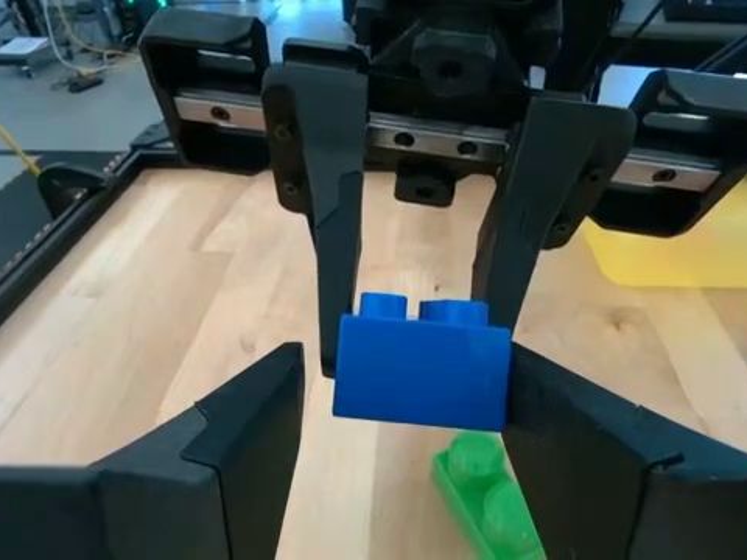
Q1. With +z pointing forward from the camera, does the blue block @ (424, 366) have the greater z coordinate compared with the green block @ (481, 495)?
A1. no

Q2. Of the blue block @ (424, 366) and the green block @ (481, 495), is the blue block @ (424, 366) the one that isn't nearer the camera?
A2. no

